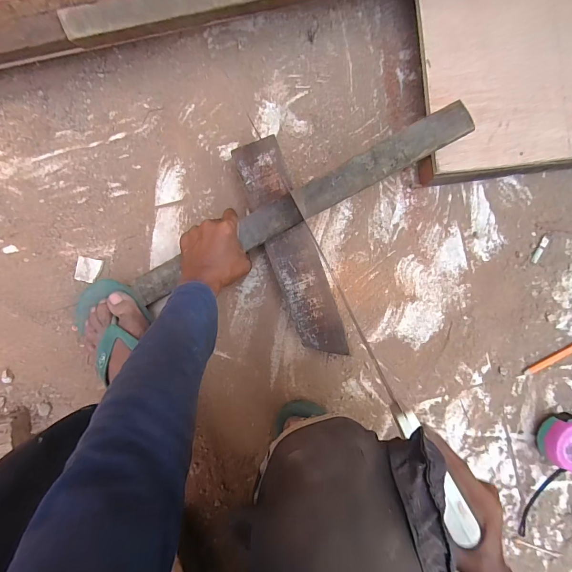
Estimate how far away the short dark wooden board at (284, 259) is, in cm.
48.3
